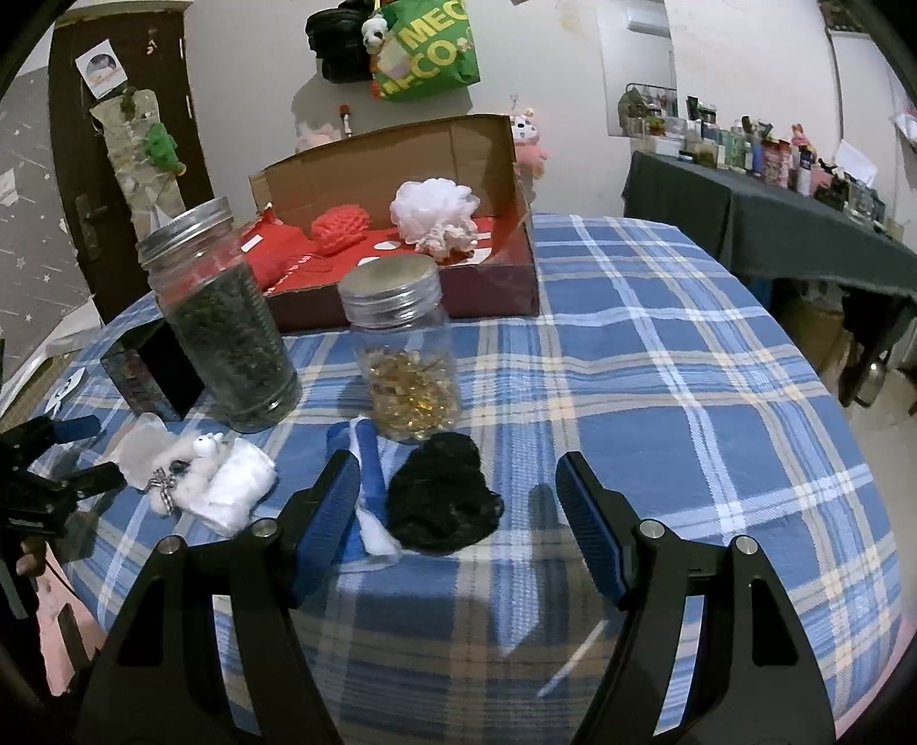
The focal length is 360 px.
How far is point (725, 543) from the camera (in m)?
0.092
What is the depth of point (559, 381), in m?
0.180
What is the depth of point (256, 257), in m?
0.390
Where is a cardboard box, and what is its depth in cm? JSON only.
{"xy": [364, 169], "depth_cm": 40.7}
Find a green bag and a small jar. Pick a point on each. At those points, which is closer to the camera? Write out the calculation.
Green bag: at (444, 68), depth: about 78.9 cm
Small jar: at (393, 295), depth: about 12.3 cm
Comparison: 12.3 < 78.9
Closer: small jar
